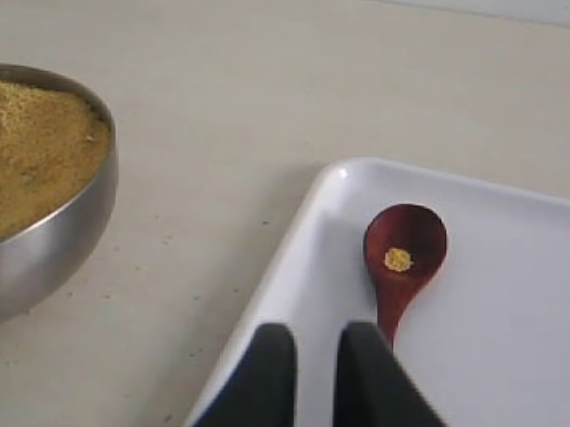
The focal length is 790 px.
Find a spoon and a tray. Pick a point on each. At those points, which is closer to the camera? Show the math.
Spoon: pixel (405, 238), depth ≈ 40.4 cm
Tray: pixel (548, 342), depth ≈ 36.6 cm
Comparison: 36.6 < 40.4
Closer: tray
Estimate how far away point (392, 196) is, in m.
0.448
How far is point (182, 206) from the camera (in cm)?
43.0
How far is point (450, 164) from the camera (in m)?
0.480
